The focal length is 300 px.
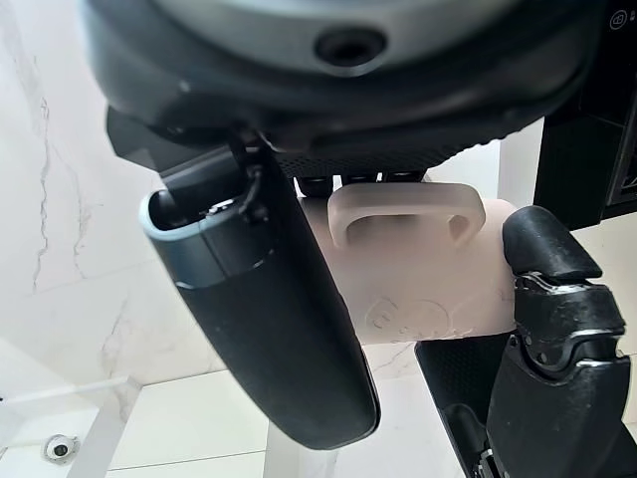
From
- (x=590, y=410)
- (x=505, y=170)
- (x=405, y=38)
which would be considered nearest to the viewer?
(x=405, y=38)

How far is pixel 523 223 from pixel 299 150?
0.086 metres

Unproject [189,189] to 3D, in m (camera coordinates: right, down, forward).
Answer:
(-0.025, -0.012, 0.060)

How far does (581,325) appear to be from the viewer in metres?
0.091

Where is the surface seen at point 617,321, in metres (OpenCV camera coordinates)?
(0.092, 0.021, 0.091)

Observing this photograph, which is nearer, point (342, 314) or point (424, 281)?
point (342, 314)

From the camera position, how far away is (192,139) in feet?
0.187

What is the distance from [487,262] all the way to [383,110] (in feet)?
0.250

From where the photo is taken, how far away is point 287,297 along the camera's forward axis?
0.219 ft

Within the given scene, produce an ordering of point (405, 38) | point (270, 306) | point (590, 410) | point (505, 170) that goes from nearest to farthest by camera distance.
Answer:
point (405, 38), point (270, 306), point (590, 410), point (505, 170)

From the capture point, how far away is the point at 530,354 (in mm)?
98

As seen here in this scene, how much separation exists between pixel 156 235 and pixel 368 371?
0.231 feet

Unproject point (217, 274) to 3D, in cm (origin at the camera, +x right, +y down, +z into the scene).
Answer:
(-2.0, 0.5, 6.2)

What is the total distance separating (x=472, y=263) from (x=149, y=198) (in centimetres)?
9.8

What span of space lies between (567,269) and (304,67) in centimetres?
10.1

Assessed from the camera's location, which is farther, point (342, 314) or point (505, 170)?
point (505, 170)

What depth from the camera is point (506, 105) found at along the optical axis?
2.10 inches

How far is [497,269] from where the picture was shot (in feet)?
0.345

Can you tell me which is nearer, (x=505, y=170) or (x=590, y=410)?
(x=590, y=410)

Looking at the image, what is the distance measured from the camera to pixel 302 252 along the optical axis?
6.8 cm

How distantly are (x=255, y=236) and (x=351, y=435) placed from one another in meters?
0.066

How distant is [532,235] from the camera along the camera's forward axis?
101mm

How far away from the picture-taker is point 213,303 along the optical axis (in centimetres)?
6.4
